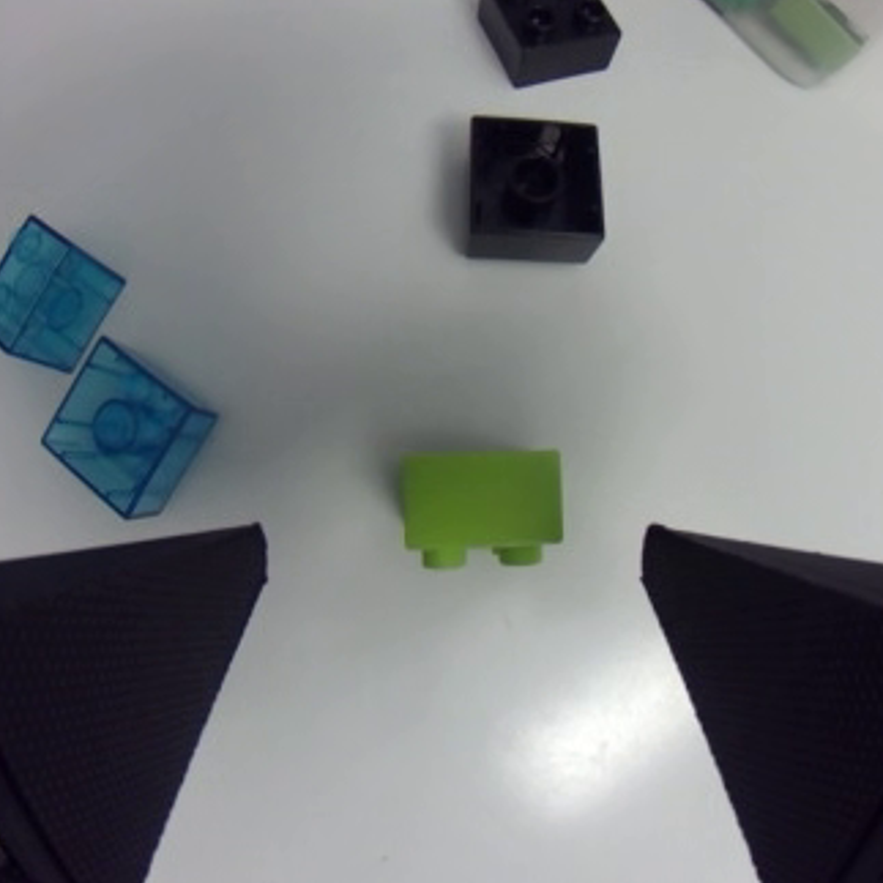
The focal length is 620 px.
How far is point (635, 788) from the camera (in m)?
0.141
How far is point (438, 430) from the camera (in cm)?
15.3
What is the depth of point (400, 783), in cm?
13.9
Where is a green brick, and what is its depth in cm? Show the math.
Position in the image: (477, 496)
Opposite edges: (403, 511), (562, 506)
Size in the image = √((562 − 403)² + (511 − 506)²) = 159 px
Actual size ≈ 3.1 cm
Depth = focal length × actual size / size in the image = 620 × 3.1 / 159 = 12.1 cm
